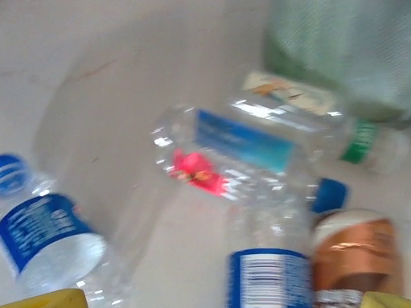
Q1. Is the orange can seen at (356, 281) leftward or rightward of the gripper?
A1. Right.

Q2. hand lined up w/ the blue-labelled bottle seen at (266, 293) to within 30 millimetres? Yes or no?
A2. No.

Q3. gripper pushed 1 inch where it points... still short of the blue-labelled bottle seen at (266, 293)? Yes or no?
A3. Yes.

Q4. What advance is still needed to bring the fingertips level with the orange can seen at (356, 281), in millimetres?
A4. 78 millimetres.

